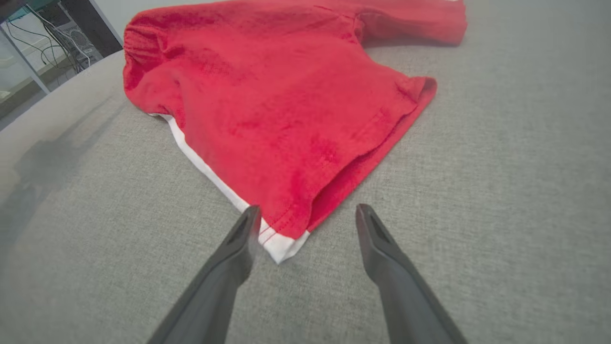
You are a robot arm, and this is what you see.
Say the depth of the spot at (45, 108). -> It's 13.7 inches away.
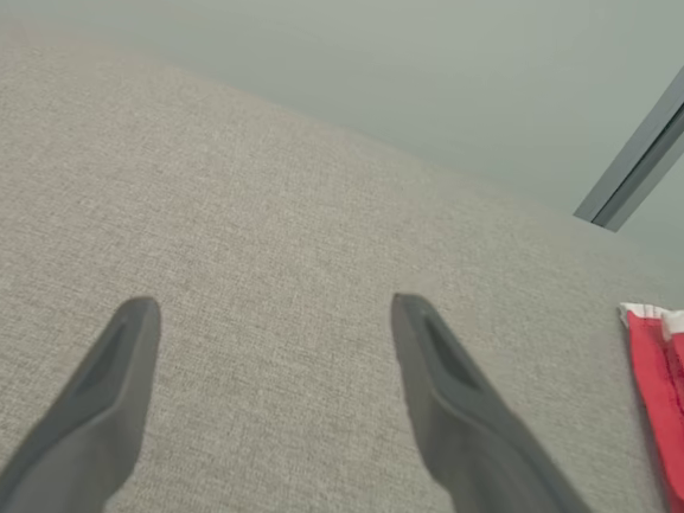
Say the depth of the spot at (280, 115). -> It's 16.2 inches away.
